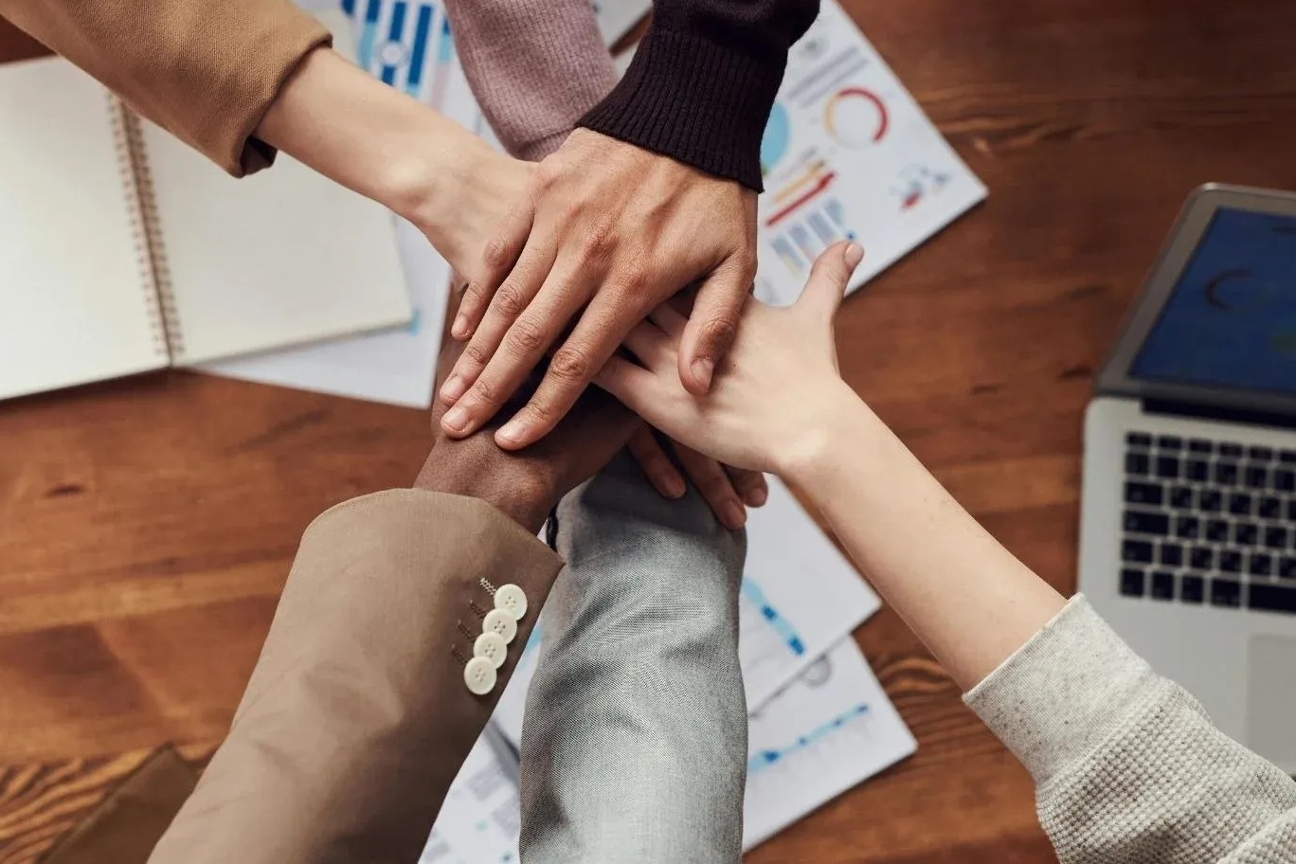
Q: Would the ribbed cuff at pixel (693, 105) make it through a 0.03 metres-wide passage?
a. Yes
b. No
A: b. No
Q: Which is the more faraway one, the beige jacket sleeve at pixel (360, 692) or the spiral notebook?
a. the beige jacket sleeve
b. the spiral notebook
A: b. the spiral notebook
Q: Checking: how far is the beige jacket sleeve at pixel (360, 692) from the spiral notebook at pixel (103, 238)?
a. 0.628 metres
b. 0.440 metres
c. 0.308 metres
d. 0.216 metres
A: b. 0.440 metres
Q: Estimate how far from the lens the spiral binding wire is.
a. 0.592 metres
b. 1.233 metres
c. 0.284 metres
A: b. 1.233 metres
